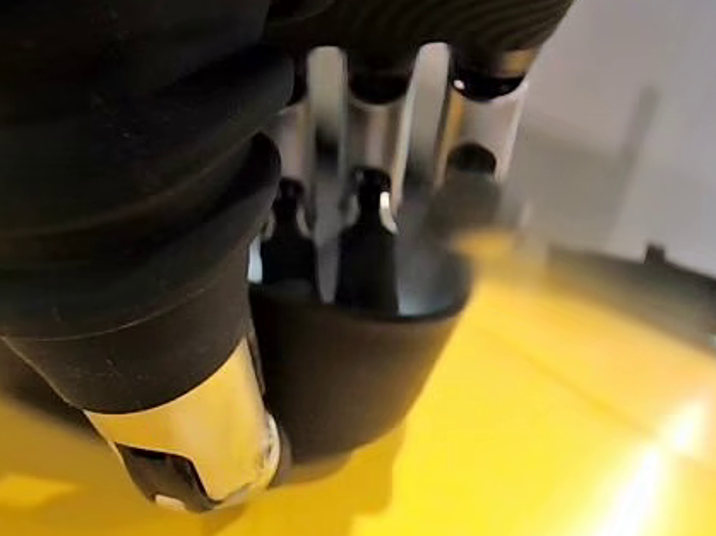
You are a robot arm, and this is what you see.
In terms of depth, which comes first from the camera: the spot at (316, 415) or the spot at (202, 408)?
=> the spot at (202, 408)
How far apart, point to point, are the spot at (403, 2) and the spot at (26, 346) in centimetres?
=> roughly 8.0 centimeters
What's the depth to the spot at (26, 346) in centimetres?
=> roughly 6.4 centimeters
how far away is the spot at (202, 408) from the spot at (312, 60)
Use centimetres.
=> roughly 7.9 centimeters
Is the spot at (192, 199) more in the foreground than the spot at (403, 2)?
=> yes
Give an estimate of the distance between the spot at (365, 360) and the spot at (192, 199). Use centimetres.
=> roughly 6.8 centimeters
